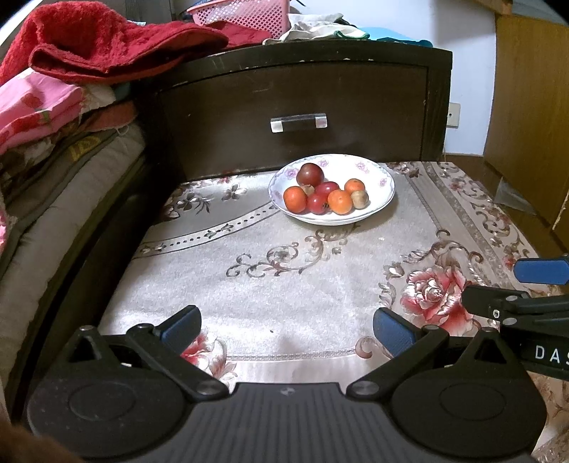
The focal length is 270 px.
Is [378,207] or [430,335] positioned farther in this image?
[378,207]

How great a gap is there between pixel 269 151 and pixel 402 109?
9.56 inches

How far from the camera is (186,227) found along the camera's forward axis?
1.266 ft

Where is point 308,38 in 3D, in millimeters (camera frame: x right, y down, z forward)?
(38, -355, 347)

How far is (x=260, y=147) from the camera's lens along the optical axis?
0.432 m

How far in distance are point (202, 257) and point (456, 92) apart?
3.013 feet

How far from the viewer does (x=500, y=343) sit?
0.228 ft

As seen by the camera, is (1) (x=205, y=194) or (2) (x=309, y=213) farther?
(1) (x=205, y=194)

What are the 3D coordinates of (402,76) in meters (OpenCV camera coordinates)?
(0.187, -0.273, 0.330)

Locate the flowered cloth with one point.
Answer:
[284, 277]

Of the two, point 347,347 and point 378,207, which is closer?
point 347,347

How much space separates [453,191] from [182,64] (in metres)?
0.479

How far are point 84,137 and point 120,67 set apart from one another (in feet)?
0.376

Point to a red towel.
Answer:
(107, 43)

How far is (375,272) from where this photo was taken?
0.282 meters

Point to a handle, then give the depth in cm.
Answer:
(298, 122), 38.3 cm

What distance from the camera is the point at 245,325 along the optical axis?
0.254m

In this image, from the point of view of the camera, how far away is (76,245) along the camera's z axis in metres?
0.258

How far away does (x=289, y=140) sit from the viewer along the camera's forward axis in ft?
1.391

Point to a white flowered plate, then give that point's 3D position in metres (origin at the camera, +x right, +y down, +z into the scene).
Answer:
(382, 185), at (0.142, -0.090, 0.364)

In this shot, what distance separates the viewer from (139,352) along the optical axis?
0.074 meters

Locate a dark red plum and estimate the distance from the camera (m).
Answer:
(310, 173), 0.379 m
